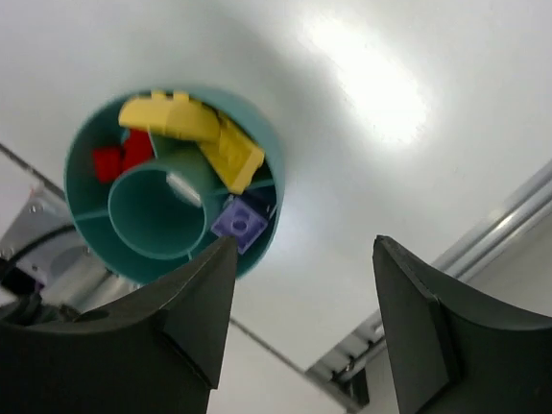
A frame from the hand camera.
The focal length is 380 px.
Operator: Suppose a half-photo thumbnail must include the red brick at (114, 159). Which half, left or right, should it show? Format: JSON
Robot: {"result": "left"}
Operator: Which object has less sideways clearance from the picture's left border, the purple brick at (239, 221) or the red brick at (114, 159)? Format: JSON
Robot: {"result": "the red brick"}
